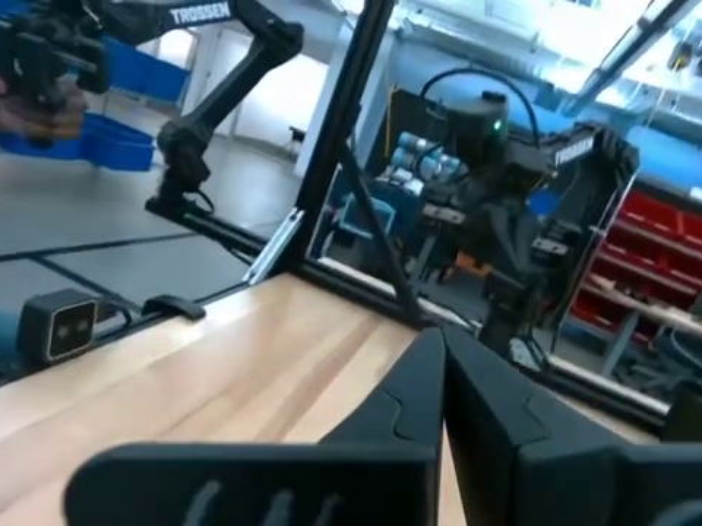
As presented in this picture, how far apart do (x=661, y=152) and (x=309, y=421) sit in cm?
441.2

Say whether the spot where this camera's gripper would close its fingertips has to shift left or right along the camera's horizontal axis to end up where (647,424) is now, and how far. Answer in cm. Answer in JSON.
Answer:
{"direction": "right", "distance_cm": 41.6}

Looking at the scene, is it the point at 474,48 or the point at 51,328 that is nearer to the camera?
the point at 51,328

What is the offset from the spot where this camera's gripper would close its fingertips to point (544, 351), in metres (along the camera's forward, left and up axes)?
(0.637, -0.297, -0.125)

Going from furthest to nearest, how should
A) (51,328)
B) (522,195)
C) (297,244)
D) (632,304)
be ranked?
1. (632,304)
2. (297,244)
3. (522,195)
4. (51,328)

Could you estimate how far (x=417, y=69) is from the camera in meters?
4.711

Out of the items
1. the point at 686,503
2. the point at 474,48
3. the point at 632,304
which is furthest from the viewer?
the point at 474,48

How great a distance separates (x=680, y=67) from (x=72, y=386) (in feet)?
15.707

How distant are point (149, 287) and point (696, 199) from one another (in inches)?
152.82

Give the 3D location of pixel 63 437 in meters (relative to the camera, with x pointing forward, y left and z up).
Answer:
(0.324, 0.188, -0.115)

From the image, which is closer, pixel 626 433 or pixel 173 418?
pixel 173 418

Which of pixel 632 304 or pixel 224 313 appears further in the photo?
pixel 632 304

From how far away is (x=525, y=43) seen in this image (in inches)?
168.70

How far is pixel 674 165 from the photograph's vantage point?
370.5 cm

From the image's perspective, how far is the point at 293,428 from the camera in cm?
40.9

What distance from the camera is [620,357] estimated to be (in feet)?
10.603

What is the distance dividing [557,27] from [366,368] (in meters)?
4.539

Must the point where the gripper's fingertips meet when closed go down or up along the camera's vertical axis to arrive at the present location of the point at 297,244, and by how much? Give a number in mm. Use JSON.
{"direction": "up", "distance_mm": 49}

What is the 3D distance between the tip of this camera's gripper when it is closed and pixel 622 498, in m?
0.074

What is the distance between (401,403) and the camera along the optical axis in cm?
6.8

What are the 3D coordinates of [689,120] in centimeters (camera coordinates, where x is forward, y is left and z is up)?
(374.2, -287.0, 121.2)

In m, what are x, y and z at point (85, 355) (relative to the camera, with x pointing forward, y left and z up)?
(0.414, 0.222, -0.078)

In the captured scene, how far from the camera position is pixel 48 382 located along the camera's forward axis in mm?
370

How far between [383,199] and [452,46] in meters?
2.582

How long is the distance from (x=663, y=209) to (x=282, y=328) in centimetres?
378.8

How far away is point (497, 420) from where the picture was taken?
2.46 inches

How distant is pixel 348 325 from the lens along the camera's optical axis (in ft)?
2.214
